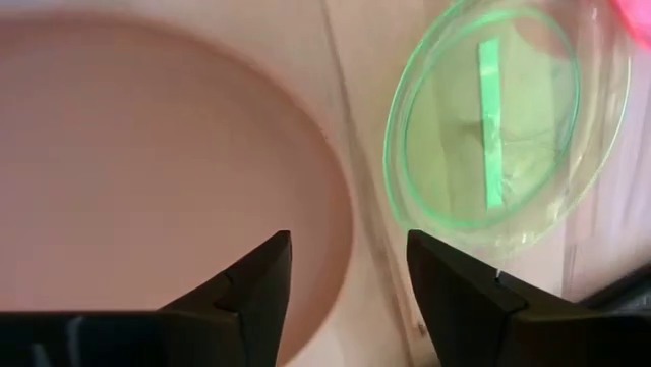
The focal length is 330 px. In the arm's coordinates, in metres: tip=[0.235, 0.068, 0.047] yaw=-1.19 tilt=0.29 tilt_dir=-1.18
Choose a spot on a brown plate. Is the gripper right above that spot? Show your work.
Brown plate: at (153, 164)
Spot straight below the gripper: (311, 185)
Gap right in the picture ≈ -0.067 m
Gap up in the picture ≈ 0.018 m
Picture right, in the arm's axes = (cos(yaw), sin(yaw)) = (cos(-1.19), sin(-1.19)) = (0.372, -0.928)
Picture up, in the arm's axes = (-sin(yaw), cos(yaw)) = (0.928, 0.372)
Move = gap right × picture right + gap up × picture up = -0.067 × (0.372, -0.928) + 0.018 × (0.928, 0.372) = (-0.008, 0.069) m
New position = tip + move = (0.235, 0.068) + (-0.008, 0.069) = (0.227, 0.137) m
Length of the move = √((-0.008)² + 0.069²) = 0.069 m
Lined up (within 0.02 m)? 0.069 ≥ 0.02, so no
